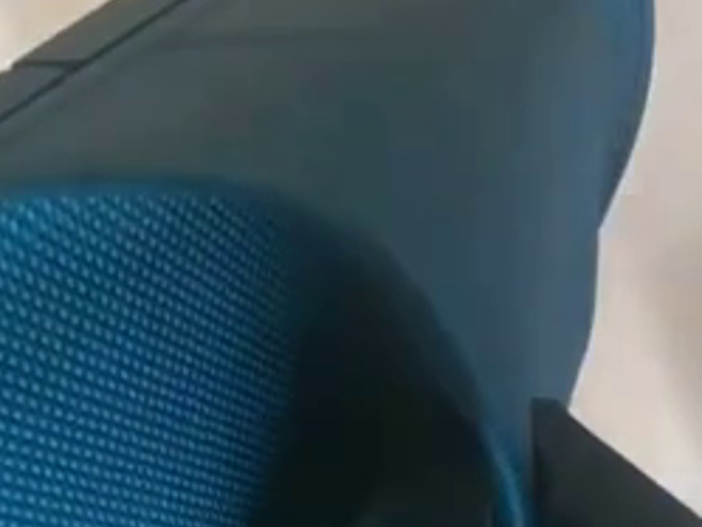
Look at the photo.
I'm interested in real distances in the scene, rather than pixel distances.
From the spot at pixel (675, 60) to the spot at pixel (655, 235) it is 5 centimeters.
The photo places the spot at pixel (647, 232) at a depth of 26 centimeters.
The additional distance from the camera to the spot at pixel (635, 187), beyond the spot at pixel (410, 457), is 18 centimeters.
